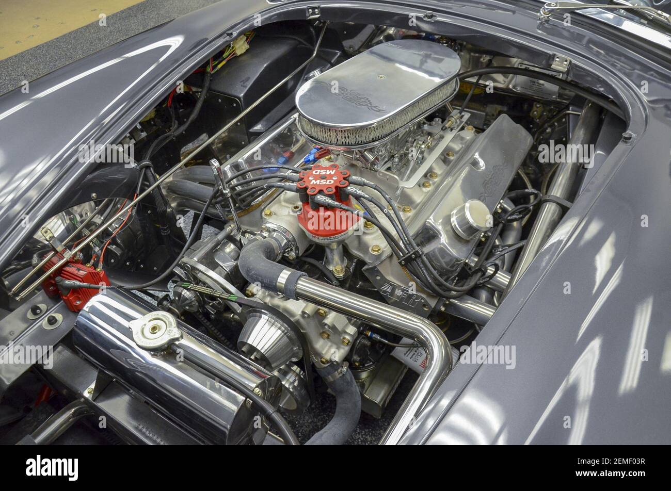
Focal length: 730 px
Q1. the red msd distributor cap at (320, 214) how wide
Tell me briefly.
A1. 0.08 m or so.

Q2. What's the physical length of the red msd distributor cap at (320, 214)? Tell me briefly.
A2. Estimated 0.13 m.

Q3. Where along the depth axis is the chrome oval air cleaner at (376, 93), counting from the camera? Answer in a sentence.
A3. That's 1.31 m.

